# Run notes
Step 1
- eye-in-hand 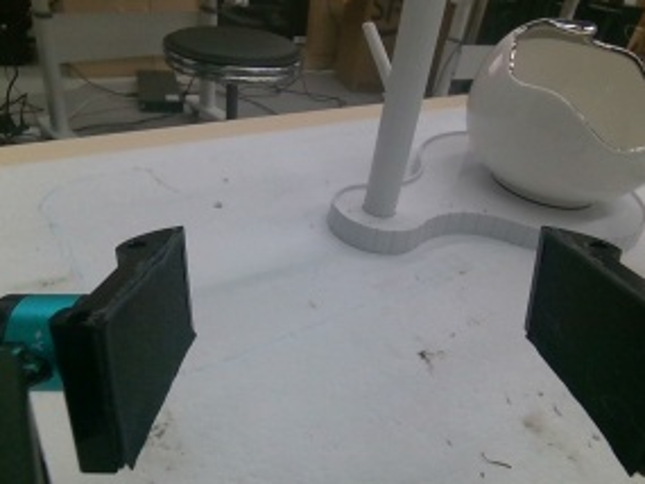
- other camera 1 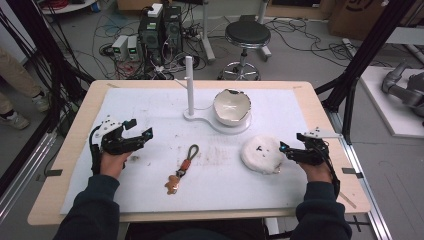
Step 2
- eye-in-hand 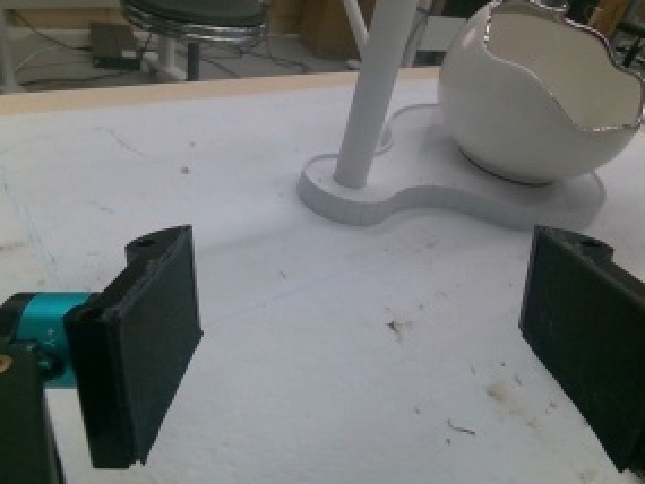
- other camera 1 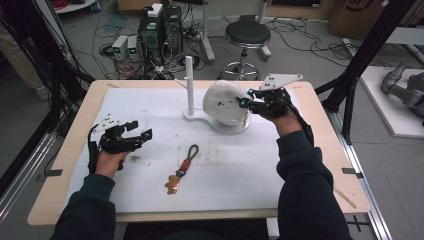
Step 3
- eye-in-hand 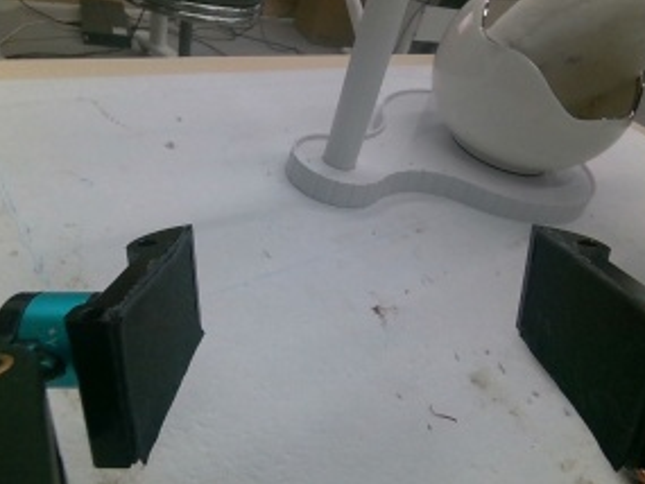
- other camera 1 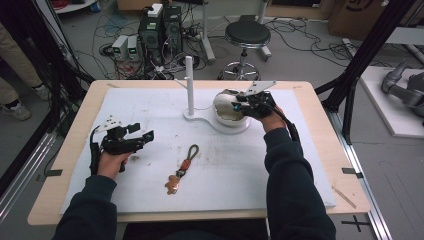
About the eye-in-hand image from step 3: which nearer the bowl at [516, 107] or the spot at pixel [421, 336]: The spot at pixel [421, 336].
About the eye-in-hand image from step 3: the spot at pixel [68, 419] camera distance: 14.2 cm.
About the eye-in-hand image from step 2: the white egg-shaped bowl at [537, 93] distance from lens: 28.6 cm.
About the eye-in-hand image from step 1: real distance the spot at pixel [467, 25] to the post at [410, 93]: 245.5 cm.
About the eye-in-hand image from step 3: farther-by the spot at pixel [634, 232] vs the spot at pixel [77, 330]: 28.3 cm.
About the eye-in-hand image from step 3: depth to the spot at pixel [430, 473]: 16.5 cm.
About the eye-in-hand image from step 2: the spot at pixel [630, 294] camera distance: 7.6 cm.
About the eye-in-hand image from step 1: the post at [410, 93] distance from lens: 25.7 cm.
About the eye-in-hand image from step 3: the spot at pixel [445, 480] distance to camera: 16.4 cm.
